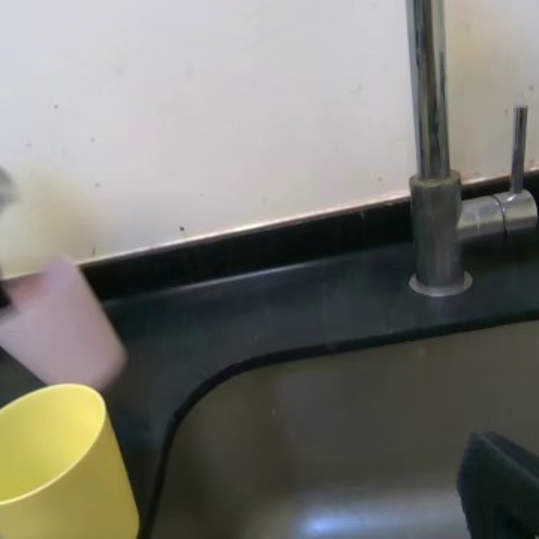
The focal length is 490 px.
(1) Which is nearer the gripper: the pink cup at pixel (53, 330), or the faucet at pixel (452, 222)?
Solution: The pink cup.
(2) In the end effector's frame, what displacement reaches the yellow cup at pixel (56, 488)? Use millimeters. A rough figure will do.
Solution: 71 millimetres left, 99 millimetres down, 66 millimetres forward.
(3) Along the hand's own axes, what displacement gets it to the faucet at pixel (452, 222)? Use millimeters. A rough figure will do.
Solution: 167 millimetres right, 63 millimetres down, 274 millimetres forward.
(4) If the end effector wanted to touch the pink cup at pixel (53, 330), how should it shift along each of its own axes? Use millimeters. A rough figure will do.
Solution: 117 millimetres left, 112 millimetres down, 199 millimetres forward.
